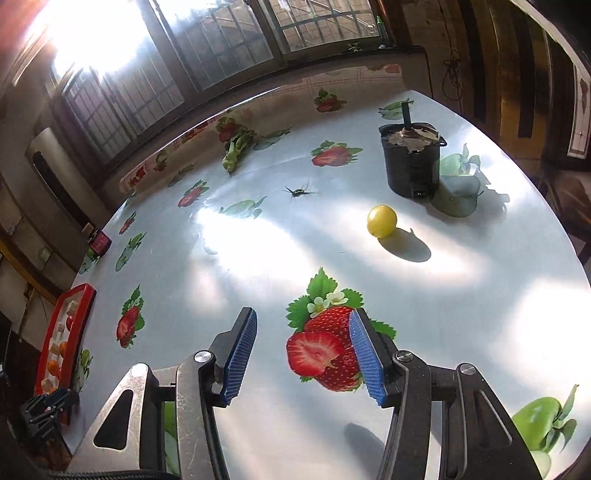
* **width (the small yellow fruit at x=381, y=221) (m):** 0.025
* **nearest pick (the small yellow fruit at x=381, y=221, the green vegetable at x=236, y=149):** small yellow fruit
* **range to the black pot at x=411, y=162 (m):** 0.175
